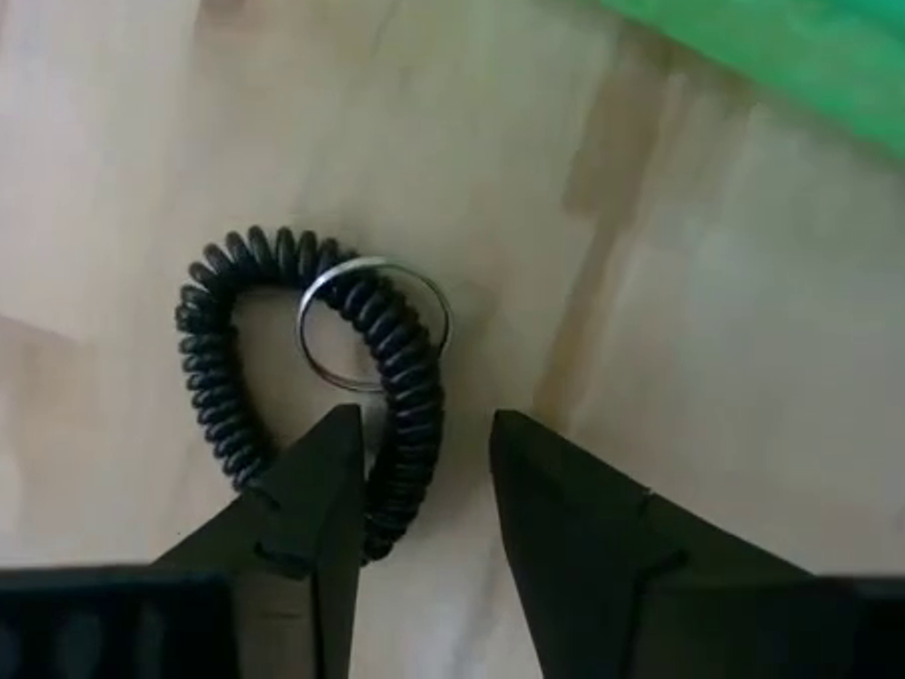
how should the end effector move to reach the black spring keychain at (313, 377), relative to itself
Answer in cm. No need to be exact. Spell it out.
Left: two centimetres, then up: one centimetre, then forward: zero centimetres.
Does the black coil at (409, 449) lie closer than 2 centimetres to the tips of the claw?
Yep.
